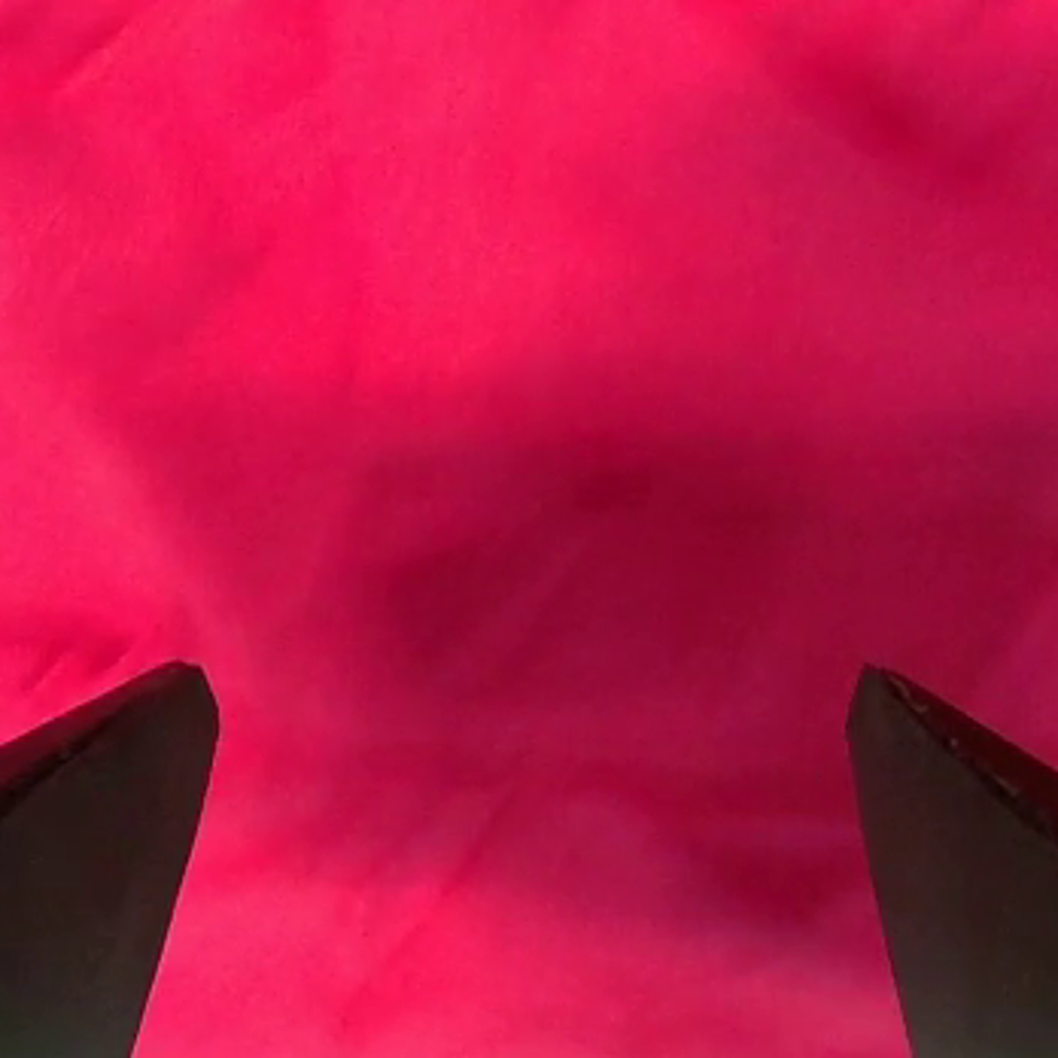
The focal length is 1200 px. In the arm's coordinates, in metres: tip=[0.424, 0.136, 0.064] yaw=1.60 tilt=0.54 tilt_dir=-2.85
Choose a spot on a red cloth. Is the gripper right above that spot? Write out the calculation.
Red cloth: at (527, 290)
Spot straight below the gripper: (583, 570)
Offset right in the picture ≈ -0.008 m
Offset up in the picture ≈ 0.044 m
Picture right, in the arm's axes = (cos(yaw), sin(yaw)) = (cos(1.60), sin(1.60)) = (-0.029, 1.000)
Picture up, in the arm's axes = (-sin(yaw), cos(yaw)) = (-1.000, -0.029)
Move = offset right × picture right + offset up × picture up = -0.008 × (-0.029, 1.000) + 0.044 × (-1.000, -0.029) = (-0.044, -0.009) m
Target = tip + move = (0.424, 0.136) + (-0.044, -0.009) = (0.380, 0.127) m
Length of the move = √((-0.044)² + (-0.009)²) = 0.045 m
Lined up (within 0.02 m)? 0.045 ≥ 0.02, so no
